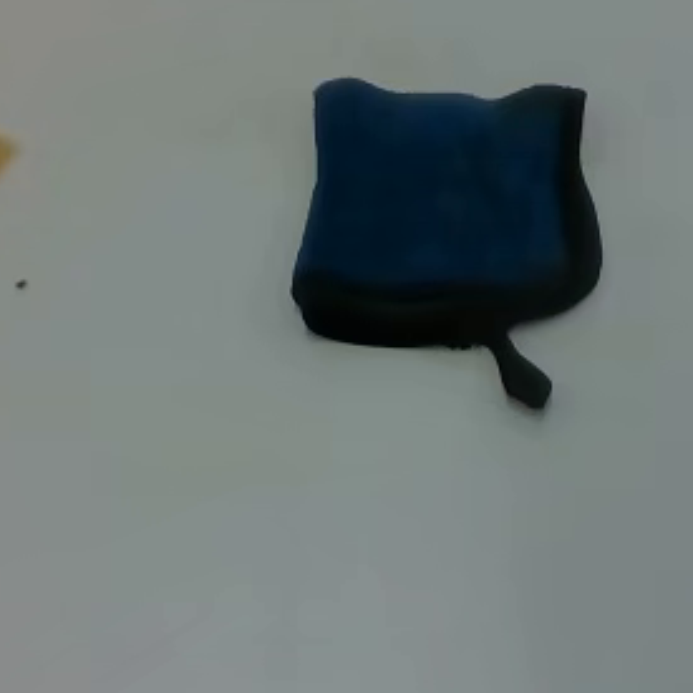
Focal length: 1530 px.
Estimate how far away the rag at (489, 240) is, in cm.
58.5
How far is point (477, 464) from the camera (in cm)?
54.2
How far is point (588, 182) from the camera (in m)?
0.61
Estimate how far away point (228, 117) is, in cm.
64.0
